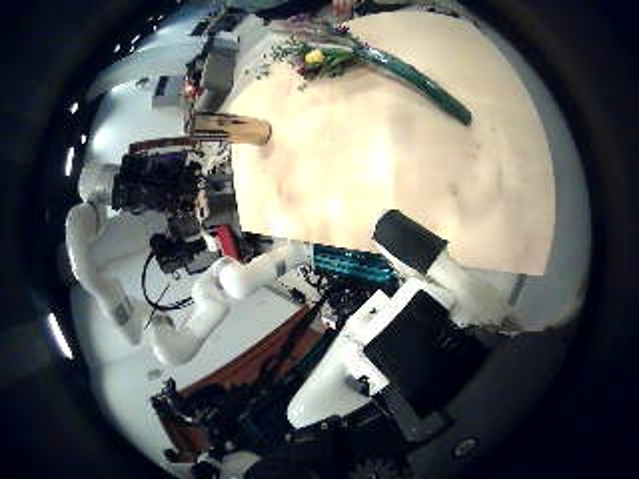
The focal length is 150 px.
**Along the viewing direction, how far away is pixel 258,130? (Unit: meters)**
0.448 meters.

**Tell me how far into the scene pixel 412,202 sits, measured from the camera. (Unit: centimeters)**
29.6 centimeters.

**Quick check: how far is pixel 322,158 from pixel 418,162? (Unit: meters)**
0.252 meters.

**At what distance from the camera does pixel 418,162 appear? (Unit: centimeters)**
26.4 centimeters.

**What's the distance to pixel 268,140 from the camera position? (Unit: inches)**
20.1 inches.

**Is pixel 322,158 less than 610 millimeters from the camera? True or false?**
True.

